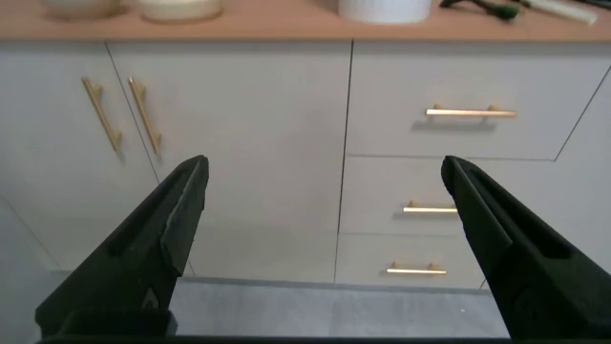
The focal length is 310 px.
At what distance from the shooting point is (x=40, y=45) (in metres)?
0.471

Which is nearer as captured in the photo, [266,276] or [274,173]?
[274,173]

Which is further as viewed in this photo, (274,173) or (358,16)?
(274,173)

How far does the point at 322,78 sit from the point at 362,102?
7.5cm

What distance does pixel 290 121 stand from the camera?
0.527 meters

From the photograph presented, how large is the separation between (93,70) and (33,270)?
63.2 cm

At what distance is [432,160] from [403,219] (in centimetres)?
14.9

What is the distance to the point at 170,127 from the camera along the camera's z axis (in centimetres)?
55.0

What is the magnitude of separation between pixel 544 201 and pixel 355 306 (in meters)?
0.506

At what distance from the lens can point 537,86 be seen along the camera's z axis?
474 millimetres

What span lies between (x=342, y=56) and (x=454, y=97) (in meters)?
0.190

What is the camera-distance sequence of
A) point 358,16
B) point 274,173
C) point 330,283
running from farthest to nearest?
1. point 330,283
2. point 274,173
3. point 358,16

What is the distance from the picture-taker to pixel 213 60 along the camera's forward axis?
471 mm

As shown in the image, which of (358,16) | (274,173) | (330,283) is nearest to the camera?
(358,16)

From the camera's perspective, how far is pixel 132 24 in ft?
1.505

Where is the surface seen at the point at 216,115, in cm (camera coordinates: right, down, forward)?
(-15.0, -9.9, 52.8)

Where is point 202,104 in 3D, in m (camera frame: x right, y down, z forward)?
(-0.170, -0.115, 0.519)

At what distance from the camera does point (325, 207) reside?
0.641 m

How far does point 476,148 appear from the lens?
0.543 m

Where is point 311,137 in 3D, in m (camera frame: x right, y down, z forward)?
(0.011, -0.064, 0.543)

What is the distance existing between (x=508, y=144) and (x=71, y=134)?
78.0 cm

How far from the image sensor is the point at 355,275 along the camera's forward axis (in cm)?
77.2

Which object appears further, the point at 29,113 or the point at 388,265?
the point at 388,265
